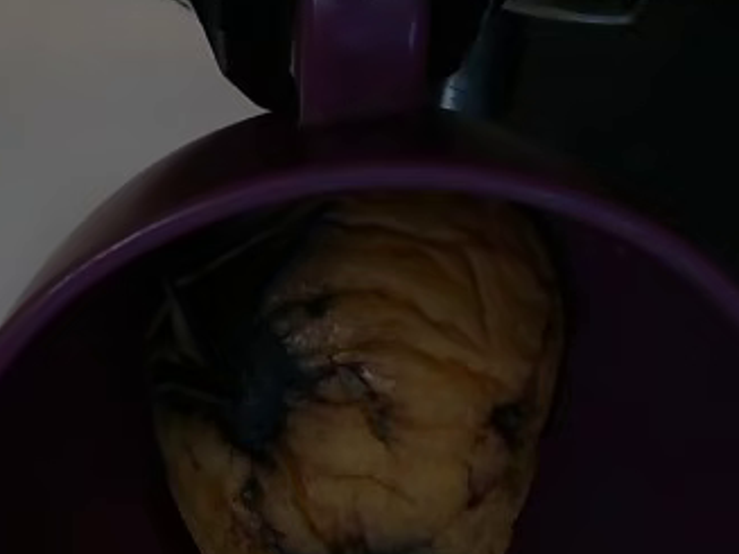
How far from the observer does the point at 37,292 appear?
0.283ft

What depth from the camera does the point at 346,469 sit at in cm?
14.3

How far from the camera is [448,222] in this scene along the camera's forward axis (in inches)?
5.09

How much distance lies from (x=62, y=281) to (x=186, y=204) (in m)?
0.02

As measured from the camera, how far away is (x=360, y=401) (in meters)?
0.14

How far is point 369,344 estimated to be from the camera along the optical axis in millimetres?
136

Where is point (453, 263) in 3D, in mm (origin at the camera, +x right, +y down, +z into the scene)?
(12, -2, 133)

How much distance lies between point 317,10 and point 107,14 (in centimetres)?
63.4

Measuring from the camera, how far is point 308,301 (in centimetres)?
12.5

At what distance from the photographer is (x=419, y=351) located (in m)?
0.14

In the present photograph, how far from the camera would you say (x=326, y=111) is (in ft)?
0.28

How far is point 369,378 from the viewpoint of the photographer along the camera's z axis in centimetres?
13.8

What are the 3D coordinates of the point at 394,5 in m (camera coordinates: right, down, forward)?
(0.002, -0.024, 0.077)

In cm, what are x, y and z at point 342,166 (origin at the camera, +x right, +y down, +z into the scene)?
(-0.2, -0.9, 7.5)
